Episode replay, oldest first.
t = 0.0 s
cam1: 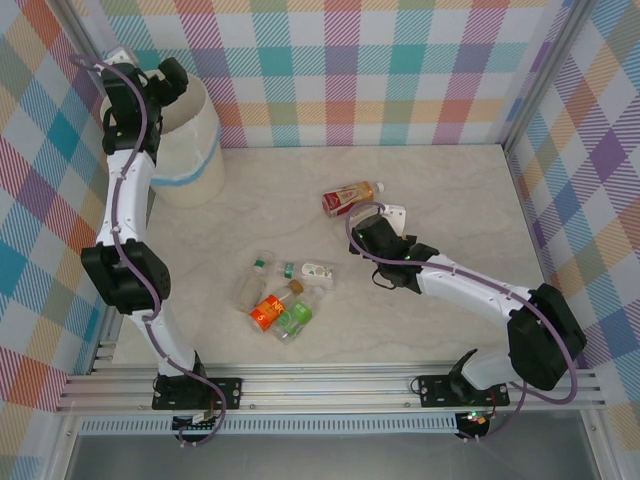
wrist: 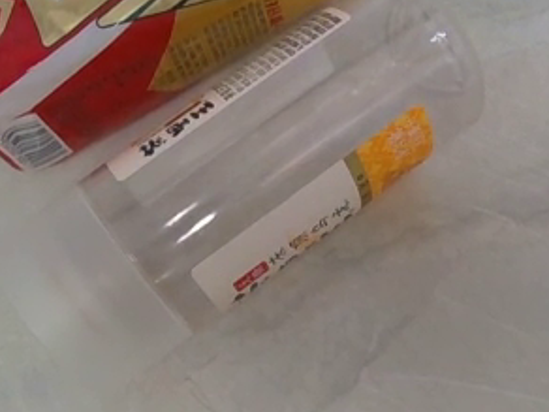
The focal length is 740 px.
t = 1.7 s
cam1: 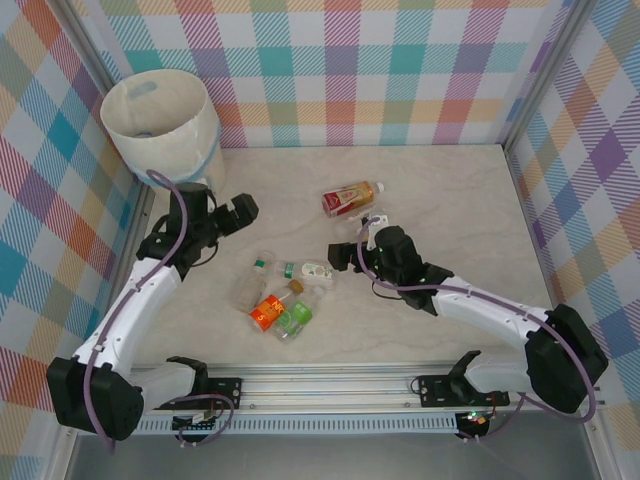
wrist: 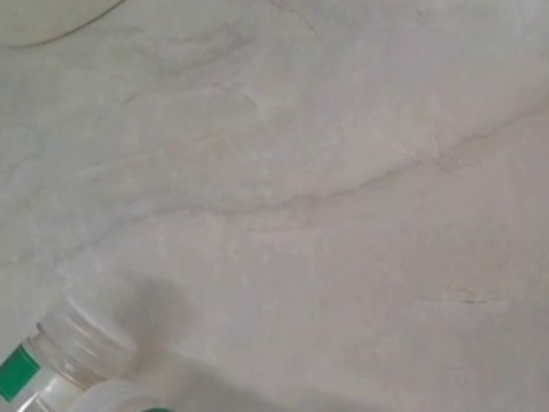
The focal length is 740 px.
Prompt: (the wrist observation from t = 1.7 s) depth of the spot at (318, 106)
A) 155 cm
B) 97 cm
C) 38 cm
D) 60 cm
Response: C

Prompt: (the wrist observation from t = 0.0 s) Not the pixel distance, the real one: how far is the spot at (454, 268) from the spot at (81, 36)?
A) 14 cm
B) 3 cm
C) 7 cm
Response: A

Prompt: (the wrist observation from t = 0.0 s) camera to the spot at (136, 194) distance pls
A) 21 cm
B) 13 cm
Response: A

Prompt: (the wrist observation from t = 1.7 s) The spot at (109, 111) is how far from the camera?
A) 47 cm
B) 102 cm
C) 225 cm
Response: A

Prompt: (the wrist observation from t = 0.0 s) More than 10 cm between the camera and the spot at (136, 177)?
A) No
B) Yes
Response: B

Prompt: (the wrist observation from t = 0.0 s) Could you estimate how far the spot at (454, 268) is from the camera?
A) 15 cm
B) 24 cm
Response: B

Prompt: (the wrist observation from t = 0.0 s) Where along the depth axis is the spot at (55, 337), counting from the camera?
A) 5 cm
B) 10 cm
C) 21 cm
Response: C

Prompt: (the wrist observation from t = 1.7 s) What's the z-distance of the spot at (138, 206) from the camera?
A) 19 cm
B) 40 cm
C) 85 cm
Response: B

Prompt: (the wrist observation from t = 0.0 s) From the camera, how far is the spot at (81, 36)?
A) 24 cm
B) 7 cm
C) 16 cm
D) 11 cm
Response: A

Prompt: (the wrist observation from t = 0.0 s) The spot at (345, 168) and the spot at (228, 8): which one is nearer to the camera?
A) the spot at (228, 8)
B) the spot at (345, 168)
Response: B

